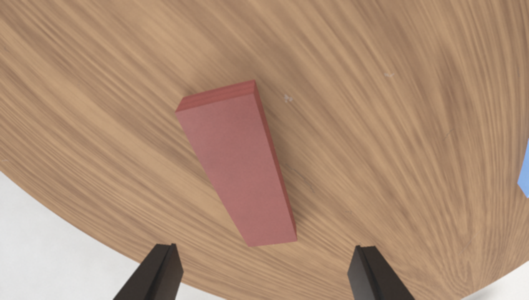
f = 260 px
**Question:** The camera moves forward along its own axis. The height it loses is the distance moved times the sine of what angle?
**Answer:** 50°

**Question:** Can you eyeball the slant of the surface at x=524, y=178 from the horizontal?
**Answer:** 90°

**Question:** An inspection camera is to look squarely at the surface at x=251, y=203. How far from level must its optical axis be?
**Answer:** 90°

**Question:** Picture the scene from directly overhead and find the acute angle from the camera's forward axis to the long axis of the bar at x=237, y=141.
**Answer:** 14°

